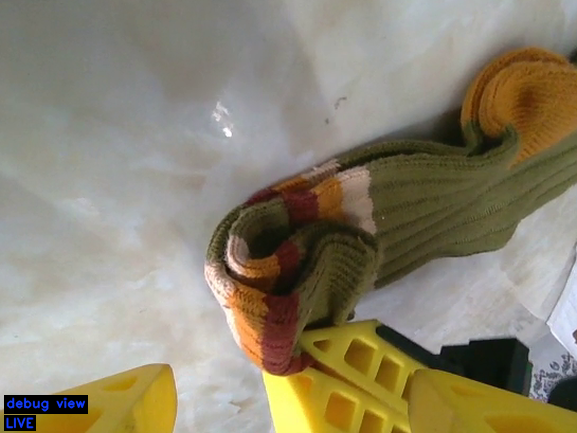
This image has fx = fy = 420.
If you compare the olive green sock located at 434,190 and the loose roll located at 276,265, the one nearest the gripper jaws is the loose roll.
